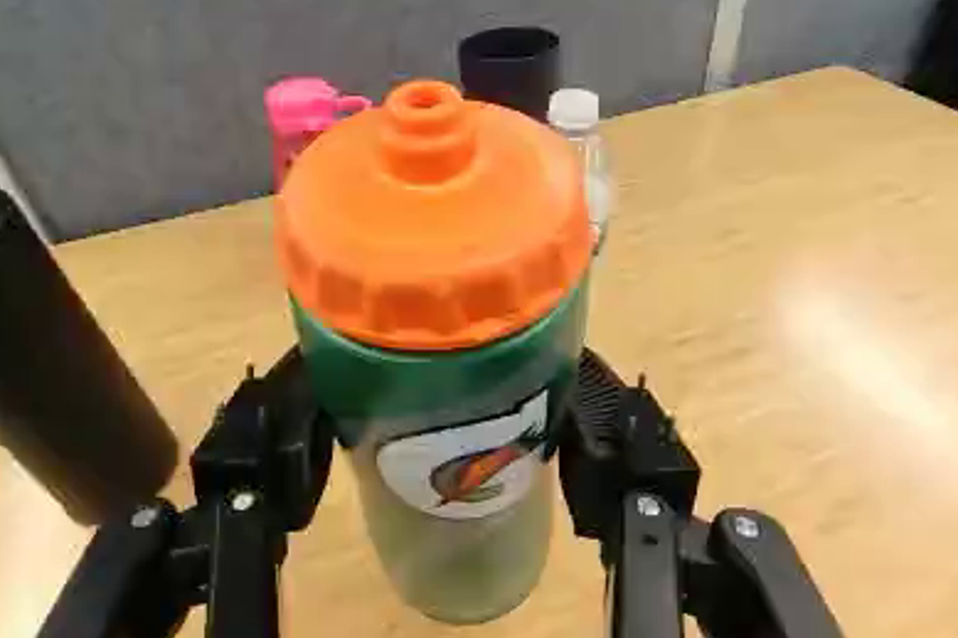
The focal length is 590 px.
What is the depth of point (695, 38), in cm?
73.7
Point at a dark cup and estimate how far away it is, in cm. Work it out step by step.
Position in the image: (506, 62)
Endpoints: (461, 73), (560, 73)
Span in the image = 560 - 461 = 99 px
Actual span ≈ 8.1 cm
Depth = focal length · actual span / span in the image = 590 · 8.1 / 99 = 48.3 cm
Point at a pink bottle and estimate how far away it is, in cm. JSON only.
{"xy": [304, 104], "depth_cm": 43.9}
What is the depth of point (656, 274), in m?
0.49
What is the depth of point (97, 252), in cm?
59.1
